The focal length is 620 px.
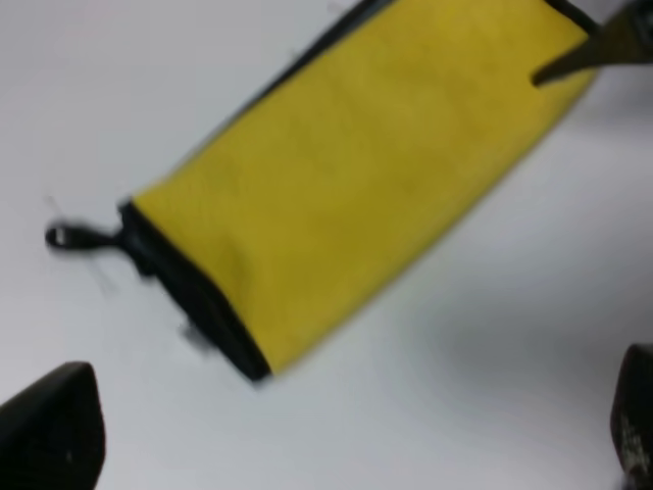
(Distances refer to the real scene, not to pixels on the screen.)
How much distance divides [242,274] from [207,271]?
0.063ft

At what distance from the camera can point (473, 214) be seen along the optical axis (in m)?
0.390

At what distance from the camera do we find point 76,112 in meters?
0.409

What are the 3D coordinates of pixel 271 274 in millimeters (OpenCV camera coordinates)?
(-34, 14, 345)

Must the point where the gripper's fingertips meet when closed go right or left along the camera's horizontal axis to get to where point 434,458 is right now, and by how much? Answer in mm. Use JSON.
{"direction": "right", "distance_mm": 54}

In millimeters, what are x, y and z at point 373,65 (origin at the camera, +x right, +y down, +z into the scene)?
(26, -115, 390)

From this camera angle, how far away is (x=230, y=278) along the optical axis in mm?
344

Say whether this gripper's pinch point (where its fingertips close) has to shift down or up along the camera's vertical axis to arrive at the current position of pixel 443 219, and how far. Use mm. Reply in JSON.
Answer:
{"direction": "up", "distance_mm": 47}

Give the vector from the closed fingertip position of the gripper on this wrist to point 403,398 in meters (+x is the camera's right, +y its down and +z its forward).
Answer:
(0.038, 0.056, 0.234)

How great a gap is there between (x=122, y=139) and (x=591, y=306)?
1.019 feet

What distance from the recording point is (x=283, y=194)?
36.2 cm

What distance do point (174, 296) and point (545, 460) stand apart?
227mm

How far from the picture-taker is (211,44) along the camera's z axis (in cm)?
42.5

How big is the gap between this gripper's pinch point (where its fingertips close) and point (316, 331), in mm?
222

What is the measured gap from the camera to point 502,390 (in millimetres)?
360

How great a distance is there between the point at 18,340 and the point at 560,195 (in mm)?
340

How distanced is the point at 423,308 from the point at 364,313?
36 mm

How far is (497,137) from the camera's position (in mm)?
377

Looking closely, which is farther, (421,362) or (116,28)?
(116,28)

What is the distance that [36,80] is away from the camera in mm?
417

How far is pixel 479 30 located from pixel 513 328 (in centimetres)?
18.8

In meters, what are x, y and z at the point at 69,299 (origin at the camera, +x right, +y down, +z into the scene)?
(-0.157, 0.030, 0.373)

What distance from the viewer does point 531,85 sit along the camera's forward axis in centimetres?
38.5
